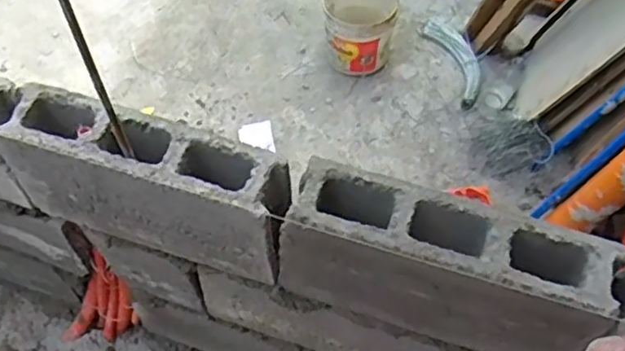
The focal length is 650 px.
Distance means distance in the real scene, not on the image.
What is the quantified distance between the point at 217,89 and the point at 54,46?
0.530 m

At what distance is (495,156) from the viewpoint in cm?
166.7

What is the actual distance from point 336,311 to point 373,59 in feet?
3.529

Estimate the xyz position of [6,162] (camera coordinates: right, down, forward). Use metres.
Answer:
(-0.433, -0.018, 0.909)

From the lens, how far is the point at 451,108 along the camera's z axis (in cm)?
183.9

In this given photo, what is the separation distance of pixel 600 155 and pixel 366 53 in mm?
703

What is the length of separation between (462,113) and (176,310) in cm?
101.0

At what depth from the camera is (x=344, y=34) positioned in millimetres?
1780

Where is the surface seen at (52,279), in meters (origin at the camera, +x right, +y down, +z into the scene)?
(-0.529, 0.212, 1.295)

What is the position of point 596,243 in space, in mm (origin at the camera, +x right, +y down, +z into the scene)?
(325, 80, 756)

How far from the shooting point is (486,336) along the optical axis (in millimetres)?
847

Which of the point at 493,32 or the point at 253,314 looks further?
the point at 493,32

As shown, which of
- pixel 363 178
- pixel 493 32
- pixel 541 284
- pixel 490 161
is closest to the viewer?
pixel 541 284

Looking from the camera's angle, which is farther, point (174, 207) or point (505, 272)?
point (174, 207)

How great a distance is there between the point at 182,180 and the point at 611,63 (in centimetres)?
113.0

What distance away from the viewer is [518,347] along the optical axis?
0.835 m

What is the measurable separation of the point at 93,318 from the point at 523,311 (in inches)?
37.77

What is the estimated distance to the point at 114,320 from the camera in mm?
1348

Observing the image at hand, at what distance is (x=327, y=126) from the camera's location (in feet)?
5.856

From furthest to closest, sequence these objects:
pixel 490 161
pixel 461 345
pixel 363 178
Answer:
pixel 490 161 → pixel 461 345 → pixel 363 178

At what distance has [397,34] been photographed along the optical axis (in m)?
1.943

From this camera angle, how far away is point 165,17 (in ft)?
6.705

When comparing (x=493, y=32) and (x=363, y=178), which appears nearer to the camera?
(x=363, y=178)
